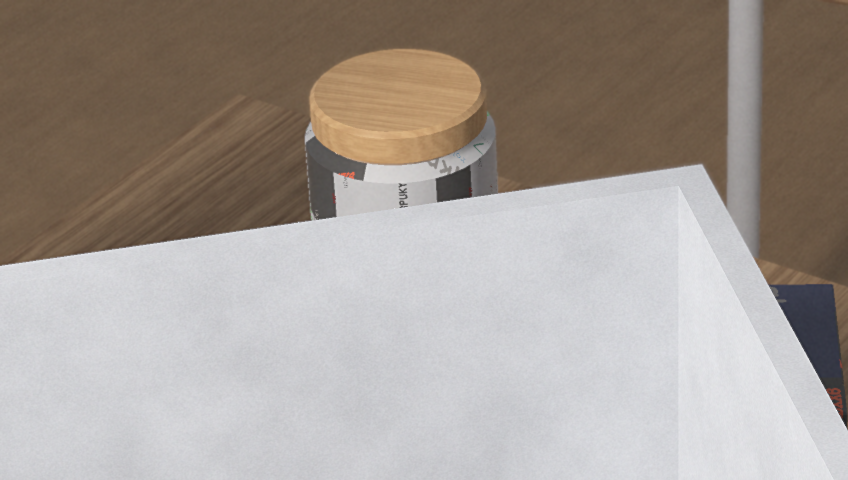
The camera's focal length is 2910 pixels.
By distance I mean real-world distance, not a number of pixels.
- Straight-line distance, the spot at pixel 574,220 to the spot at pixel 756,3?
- Approximately 147.6 cm.
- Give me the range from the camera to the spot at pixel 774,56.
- Approximately 313.6 cm.
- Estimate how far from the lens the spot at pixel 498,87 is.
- Roughly 310.8 cm from the viewpoint.
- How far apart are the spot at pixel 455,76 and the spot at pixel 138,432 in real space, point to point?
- The distance is about 26.9 cm.
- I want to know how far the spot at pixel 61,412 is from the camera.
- The depth is 91.8 cm.
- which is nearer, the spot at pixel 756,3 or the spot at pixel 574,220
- Going with the spot at pixel 574,220.
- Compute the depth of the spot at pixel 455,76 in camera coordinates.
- 114.2 cm.
